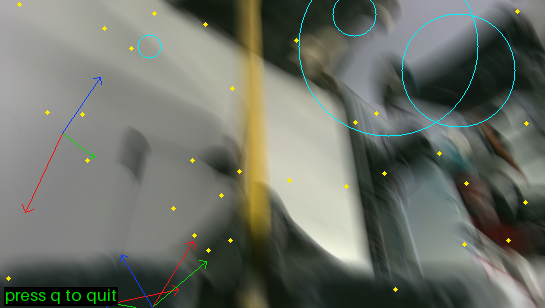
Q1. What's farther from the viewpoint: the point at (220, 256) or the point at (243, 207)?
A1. The point at (243, 207) is the farther one.

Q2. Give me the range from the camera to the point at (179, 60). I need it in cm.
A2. Around 53.0 centimeters.

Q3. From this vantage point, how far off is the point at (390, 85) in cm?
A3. Depth: 36.4 centimeters.

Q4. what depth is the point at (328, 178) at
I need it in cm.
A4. That's 66.1 centimeters.

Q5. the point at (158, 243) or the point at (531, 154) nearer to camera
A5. The point at (158, 243), by the look of it.

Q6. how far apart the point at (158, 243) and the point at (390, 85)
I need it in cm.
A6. 29.6 centimeters

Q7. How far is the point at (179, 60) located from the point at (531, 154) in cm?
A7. Approximately 434.1 centimeters.

